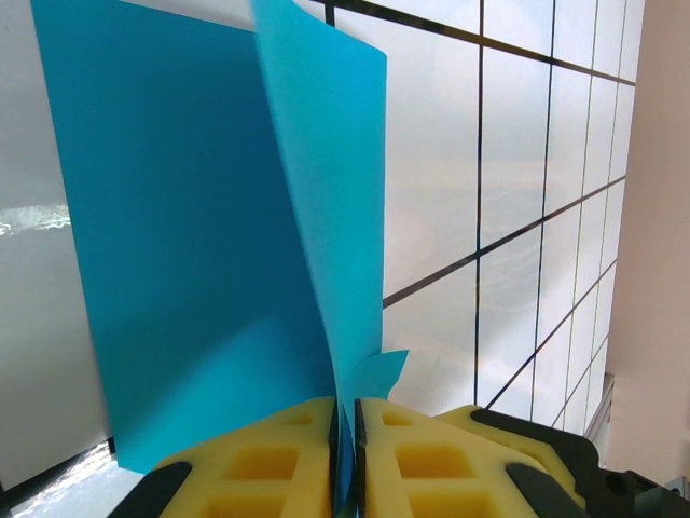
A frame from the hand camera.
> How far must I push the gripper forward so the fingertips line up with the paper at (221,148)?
3.3 centimeters
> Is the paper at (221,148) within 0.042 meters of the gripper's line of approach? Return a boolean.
false
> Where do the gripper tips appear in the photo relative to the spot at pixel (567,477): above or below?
above
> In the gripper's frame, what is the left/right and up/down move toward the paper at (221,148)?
3.0 centimeters left / 5.2 centimeters up
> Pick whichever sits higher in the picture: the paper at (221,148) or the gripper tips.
the paper at (221,148)
